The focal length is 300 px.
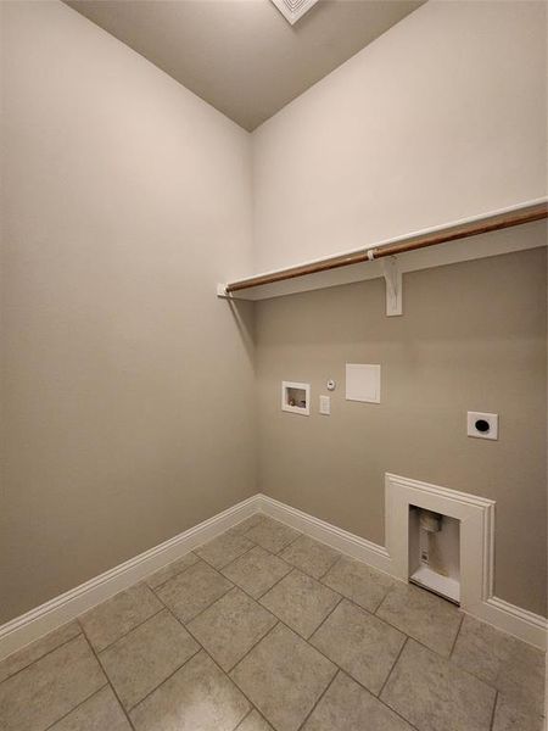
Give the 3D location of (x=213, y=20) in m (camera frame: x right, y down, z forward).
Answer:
(-0.29, -1.67, 1.43)

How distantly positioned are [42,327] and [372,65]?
2086 millimetres

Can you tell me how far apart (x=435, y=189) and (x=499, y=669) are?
195 centimetres

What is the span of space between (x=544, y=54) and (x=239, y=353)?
1937mm

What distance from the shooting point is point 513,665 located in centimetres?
111

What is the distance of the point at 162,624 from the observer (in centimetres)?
132

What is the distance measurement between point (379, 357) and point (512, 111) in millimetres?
1112

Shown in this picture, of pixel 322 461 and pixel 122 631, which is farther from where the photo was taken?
pixel 322 461

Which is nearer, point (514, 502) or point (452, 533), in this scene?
point (514, 502)

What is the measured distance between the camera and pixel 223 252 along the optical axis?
78.2 inches

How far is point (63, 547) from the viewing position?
135 cm

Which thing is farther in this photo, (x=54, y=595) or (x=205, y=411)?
(x=205, y=411)

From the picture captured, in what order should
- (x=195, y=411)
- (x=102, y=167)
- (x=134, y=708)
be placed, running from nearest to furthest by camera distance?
(x=134, y=708) < (x=102, y=167) < (x=195, y=411)

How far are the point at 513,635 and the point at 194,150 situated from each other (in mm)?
2916

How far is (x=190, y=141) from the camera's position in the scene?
71.7 inches

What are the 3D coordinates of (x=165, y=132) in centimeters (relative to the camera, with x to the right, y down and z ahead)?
(-63, -134, 171)

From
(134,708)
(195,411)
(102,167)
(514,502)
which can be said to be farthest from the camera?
(195,411)

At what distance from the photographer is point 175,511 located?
69.5 inches

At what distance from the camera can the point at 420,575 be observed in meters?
1.51

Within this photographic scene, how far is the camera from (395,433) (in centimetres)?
155

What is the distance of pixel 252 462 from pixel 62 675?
4.44 feet

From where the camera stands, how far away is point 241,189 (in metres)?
2.11

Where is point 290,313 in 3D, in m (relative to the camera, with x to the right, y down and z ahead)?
(0.11, -0.35, 1.99)
